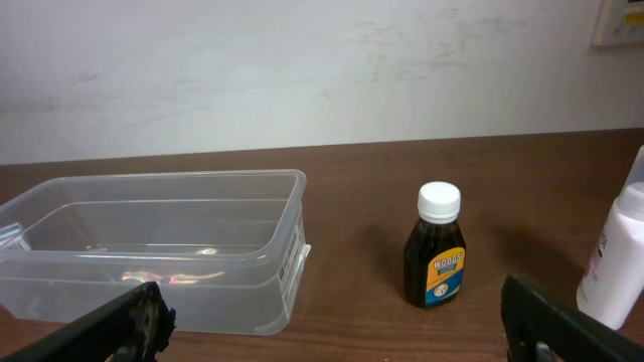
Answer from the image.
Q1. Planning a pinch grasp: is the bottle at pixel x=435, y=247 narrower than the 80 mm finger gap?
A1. Yes

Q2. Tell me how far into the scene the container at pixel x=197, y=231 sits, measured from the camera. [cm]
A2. 39.0 cm

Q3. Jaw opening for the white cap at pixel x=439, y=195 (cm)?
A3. 2.9 cm

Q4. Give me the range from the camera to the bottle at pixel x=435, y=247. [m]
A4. 0.253 m

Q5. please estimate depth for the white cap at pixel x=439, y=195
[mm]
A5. 243 mm

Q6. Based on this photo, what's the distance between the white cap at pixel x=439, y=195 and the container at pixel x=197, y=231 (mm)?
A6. 282 mm

